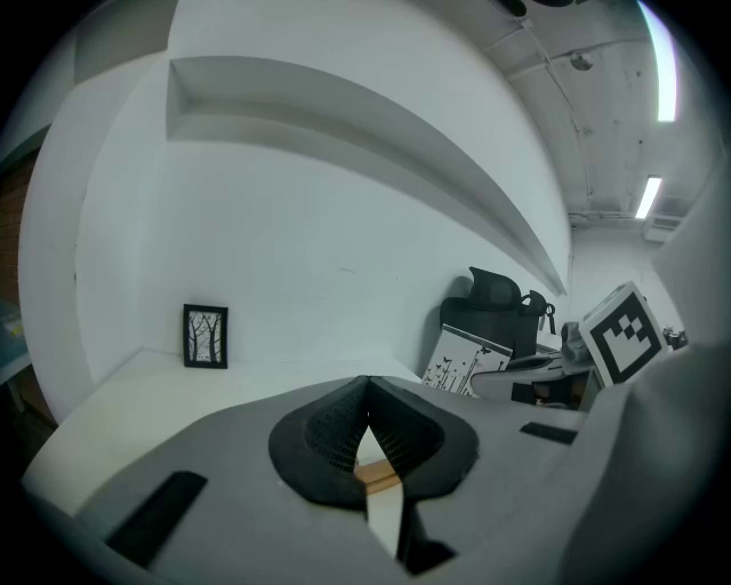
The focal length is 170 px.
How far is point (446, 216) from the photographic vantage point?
627 mm

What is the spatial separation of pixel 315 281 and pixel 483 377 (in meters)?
0.411

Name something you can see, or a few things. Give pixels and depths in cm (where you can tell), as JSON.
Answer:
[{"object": "card", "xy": [467, 360], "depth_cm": 18.4}, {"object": "holder", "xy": [377, 472]}]

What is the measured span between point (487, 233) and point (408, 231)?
1.813ft

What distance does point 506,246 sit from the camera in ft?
2.970

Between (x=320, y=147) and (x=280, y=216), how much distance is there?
0.231m

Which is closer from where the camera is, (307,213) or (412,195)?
(307,213)

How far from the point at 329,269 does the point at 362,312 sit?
0.165m

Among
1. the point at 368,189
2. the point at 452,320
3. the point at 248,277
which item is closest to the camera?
the point at 248,277

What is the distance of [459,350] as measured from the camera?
19.4 centimetres

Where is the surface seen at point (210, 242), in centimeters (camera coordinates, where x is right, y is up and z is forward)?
(-37.0, 11.6, 31.9)

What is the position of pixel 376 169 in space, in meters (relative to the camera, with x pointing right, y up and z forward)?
(0.030, 0.381, 0.473)

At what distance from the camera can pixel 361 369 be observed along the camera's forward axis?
1.591ft

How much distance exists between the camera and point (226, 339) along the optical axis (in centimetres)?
34.8

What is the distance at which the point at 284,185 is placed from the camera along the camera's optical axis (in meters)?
0.375

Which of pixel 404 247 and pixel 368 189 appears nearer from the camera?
pixel 368 189

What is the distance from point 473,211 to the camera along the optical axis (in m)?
0.708

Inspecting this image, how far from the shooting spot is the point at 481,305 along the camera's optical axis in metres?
0.621
